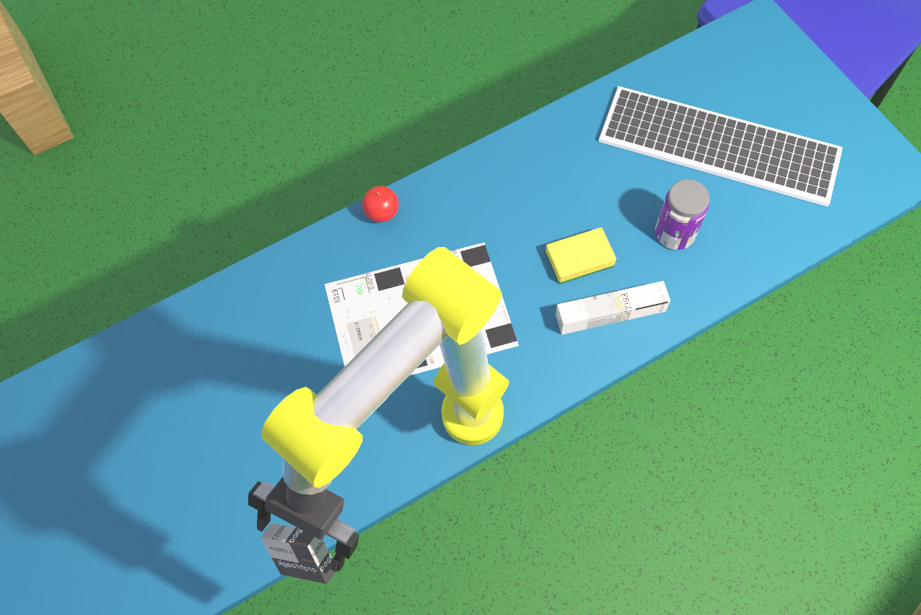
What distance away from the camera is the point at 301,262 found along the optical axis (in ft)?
5.392

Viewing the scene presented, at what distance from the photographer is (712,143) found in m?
1.705

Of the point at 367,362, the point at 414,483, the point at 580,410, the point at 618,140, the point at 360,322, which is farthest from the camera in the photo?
the point at 580,410

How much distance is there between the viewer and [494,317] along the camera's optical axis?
1.589 meters

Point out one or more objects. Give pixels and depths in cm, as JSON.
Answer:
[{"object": "keyboard", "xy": [722, 145], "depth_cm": 170.3}, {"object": "sponge", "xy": [580, 256], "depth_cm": 160.0}]

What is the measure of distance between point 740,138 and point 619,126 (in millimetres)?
228

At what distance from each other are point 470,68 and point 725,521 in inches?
56.91

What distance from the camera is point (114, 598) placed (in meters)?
1.410

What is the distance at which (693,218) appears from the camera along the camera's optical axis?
1532 mm

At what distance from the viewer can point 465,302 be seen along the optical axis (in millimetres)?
994

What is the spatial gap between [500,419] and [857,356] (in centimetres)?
122.2

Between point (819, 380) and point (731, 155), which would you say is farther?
point (819, 380)

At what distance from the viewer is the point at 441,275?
3.306ft

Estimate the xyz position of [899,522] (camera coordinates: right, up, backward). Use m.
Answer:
(1.013, -0.496, -2.103)

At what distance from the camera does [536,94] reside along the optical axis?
103.42 inches

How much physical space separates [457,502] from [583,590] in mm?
351

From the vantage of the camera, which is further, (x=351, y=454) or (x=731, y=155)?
(x=731, y=155)

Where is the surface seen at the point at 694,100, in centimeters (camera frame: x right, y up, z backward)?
(45.5, 40.2, -176.7)
